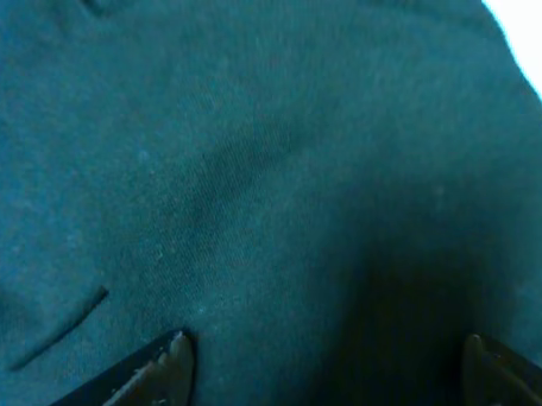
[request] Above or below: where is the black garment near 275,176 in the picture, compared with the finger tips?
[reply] In the picture, the black garment near 275,176 is above the finger tips.
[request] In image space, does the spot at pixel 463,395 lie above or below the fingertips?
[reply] The spot at pixel 463,395 appears below the fingertips in the 2D image.
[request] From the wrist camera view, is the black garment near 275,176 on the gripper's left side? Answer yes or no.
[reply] yes
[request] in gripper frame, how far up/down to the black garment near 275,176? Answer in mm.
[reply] Go 36 millimeters up.
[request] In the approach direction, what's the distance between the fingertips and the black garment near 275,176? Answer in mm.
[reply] The black garment near 275,176: 29 millimeters.
